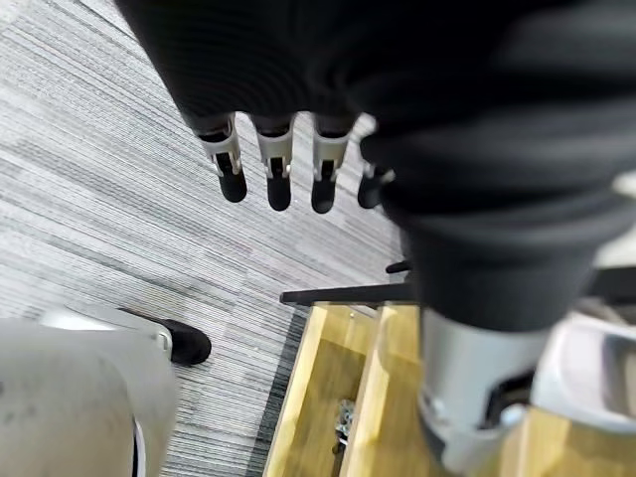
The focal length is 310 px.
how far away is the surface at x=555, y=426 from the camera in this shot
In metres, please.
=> Around 0.260 metres
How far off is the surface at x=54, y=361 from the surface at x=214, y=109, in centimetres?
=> Around 11.0 centimetres
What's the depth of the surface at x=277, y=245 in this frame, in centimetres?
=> Around 66.4 centimetres
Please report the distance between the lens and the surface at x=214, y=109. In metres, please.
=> Around 0.083 metres
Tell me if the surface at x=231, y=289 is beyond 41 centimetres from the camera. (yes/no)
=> Yes
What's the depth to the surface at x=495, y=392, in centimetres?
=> Around 7.8 centimetres
